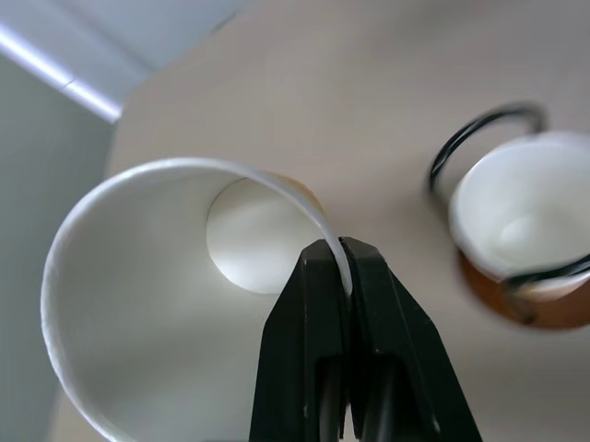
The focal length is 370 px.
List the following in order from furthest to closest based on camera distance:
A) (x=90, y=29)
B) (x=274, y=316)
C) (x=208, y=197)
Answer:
(x=90, y=29), (x=208, y=197), (x=274, y=316)

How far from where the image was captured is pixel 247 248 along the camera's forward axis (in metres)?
0.146

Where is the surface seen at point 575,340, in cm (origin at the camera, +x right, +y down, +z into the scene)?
(17.9, 7.6, 23.1)

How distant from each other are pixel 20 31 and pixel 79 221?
1.046m

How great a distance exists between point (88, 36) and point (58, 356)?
995mm

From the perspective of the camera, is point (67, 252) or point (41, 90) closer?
point (67, 252)

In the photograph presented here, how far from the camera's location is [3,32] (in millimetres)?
808

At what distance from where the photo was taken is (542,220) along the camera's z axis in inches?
9.50

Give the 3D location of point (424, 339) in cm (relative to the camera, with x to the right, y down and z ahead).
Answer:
(2.2, 2.0, 6.3)

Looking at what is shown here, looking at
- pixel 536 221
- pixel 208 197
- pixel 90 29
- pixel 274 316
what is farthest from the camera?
pixel 90 29

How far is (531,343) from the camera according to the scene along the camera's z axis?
0.797ft

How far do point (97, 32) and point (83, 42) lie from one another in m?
0.056

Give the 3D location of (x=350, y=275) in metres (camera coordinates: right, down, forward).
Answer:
(0.011, 0.011, 0.074)

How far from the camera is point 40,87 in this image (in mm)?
850

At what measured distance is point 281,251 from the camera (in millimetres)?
141

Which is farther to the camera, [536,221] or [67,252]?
[536,221]

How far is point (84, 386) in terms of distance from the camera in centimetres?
7.3

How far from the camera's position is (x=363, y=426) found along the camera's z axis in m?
0.068

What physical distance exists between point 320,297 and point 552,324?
0.785 feet

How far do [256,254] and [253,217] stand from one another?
15mm

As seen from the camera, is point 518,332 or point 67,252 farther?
point 518,332

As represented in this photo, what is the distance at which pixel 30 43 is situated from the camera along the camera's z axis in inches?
33.04

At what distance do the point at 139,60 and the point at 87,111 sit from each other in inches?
7.60
